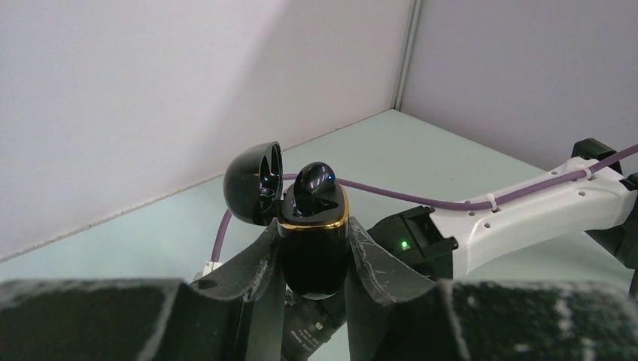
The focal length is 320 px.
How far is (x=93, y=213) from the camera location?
1.921 ft

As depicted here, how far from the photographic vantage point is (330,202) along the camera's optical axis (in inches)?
4.20

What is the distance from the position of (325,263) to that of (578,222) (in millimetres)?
331

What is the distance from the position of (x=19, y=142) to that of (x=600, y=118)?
3.733ft

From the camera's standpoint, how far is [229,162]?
29.44 inches

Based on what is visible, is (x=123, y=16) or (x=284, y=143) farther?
(x=284, y=143)

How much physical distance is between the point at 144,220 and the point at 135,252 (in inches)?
3.16

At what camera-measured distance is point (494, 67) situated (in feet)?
2.878

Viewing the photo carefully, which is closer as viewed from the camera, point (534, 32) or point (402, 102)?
point (534, 32)

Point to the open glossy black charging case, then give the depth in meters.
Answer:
(313, 263), 0.102 meters

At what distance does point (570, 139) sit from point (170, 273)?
0.956 meters

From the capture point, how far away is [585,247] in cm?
61.1

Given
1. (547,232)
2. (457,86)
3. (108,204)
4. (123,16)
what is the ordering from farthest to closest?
(457,86), (108,204), (123,16), (547,232)

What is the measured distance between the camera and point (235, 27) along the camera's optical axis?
0.615 m

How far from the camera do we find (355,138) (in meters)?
0.923

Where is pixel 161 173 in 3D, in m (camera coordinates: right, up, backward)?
(-0.319, 0.015, -0.642)

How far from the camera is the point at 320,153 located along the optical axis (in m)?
0.843

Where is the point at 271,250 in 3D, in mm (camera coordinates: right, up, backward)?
(-16, -22, -104)
